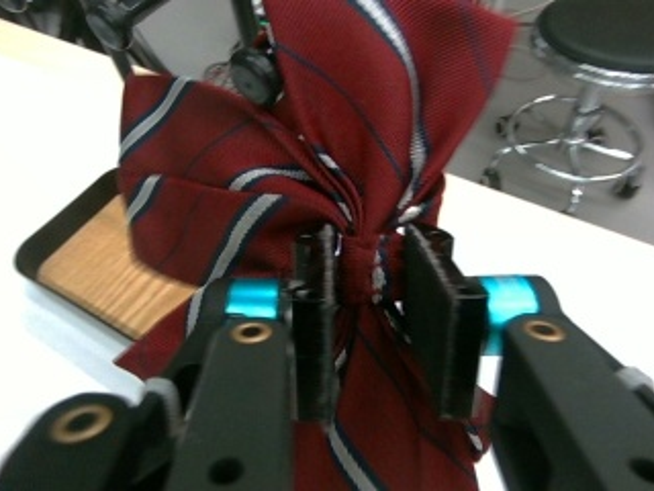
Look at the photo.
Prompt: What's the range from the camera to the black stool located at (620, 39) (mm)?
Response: about 831 millimetres

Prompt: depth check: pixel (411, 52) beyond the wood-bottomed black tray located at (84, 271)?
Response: no

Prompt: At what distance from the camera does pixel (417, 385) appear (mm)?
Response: about 93 millimetres

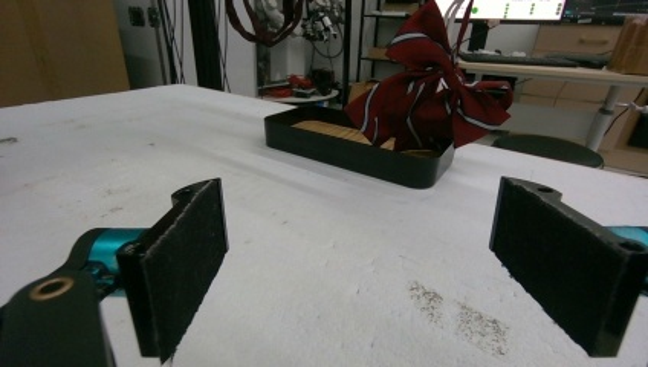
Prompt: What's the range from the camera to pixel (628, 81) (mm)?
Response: about 1107 millimetres

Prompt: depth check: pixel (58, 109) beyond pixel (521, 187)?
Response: yes

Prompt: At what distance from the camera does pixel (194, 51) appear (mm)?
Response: about 1407 millimetres

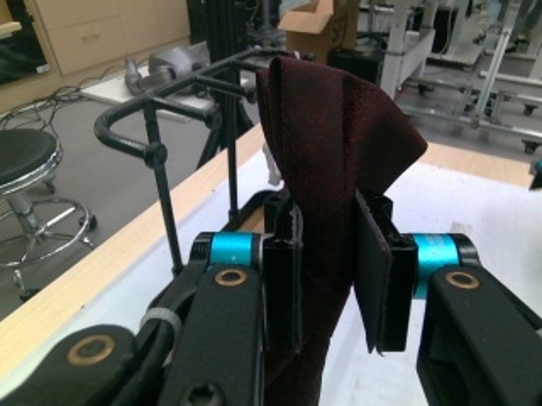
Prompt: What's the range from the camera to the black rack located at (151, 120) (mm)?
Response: about 240 millimetres

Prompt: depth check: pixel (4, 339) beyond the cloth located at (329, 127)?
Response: yes

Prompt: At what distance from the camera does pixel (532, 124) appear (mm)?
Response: about 2038 millimetres

